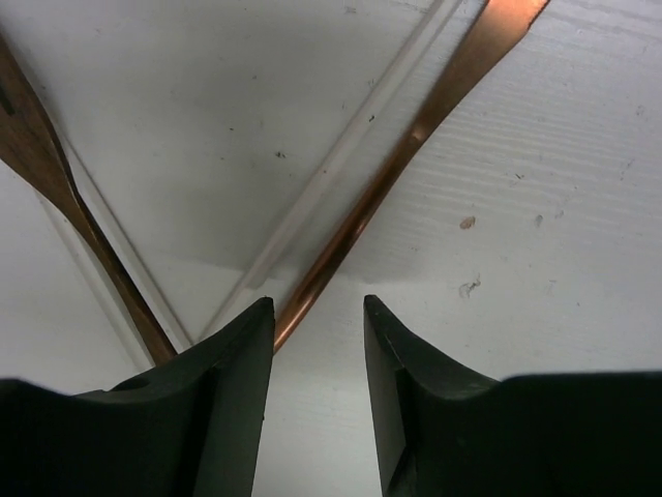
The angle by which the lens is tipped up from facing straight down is 29 degrees.
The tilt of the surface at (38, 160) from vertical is 80 degrees.
